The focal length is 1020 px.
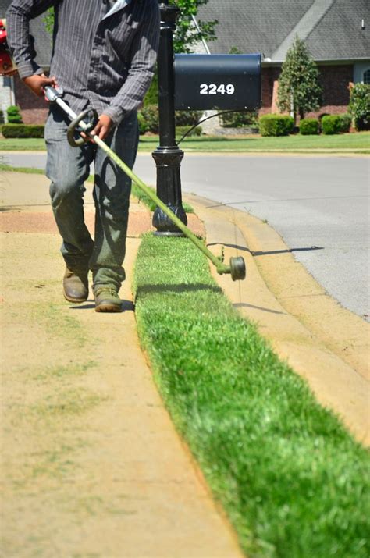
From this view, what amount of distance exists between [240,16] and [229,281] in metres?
45.5

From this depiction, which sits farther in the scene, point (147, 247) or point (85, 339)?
point (147, 247)

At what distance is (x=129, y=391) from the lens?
4.32 meters

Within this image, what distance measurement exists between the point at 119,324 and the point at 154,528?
2.80m

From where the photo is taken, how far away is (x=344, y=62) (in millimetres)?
47750

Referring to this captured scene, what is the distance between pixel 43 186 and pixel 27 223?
542cm

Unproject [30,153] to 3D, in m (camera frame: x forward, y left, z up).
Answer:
(30.30, 4.61, 3.74)

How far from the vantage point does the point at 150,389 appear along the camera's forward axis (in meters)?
4.37

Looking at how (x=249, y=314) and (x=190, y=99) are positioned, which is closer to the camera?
(x=249, y=314)

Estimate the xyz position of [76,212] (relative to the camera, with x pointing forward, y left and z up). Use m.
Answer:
(5.93, 0.63, 0.39)

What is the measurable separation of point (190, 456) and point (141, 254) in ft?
15.2

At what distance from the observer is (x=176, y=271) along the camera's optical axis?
23.4 ft

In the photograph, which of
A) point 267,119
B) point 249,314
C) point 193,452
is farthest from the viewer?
point 267,119

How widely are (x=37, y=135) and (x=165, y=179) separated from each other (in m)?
37.0

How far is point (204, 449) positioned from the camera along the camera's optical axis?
3336 mm

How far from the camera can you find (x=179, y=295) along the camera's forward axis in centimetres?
623

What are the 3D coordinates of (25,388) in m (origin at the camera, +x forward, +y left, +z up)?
(4.31, 0.68, -0.46)

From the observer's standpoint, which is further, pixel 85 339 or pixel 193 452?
pixel 85 339

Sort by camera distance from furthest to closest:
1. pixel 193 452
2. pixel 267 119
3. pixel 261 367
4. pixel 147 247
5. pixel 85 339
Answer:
1. pixel 267 119
2. pixel 147 247
3. pixel 85 339
4. pixel 261 367
5. pixel 193 452

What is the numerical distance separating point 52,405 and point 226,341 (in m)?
1.11

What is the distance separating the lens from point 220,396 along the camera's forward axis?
3.87 metres

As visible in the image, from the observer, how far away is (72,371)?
15.0ft

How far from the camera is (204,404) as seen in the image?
376cm
